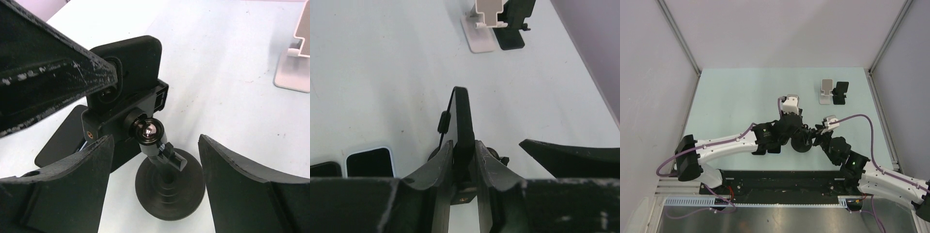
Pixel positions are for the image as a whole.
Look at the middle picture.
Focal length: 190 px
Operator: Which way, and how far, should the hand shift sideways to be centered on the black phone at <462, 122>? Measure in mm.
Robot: Left 1 mm.
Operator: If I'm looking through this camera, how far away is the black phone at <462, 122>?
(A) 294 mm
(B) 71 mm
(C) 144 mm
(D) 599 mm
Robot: C
